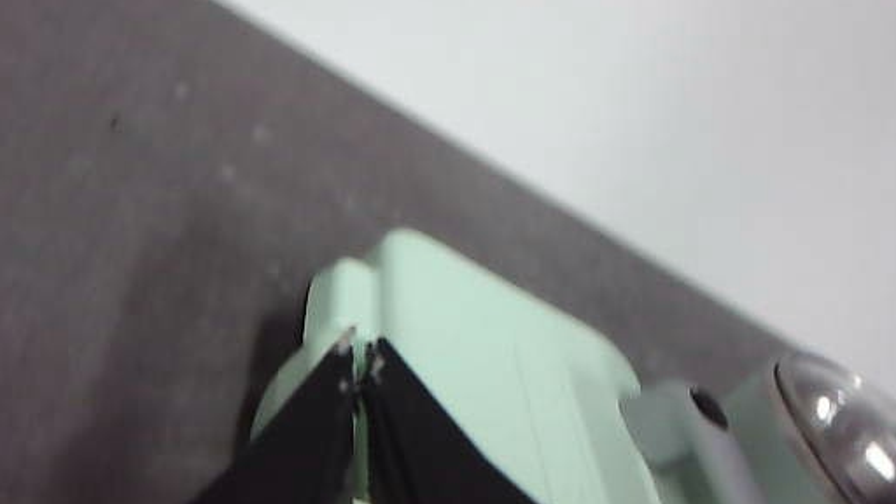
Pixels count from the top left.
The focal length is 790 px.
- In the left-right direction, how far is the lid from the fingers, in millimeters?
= 267 to the right
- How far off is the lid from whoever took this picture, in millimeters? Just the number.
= 415
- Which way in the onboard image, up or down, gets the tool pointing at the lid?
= down
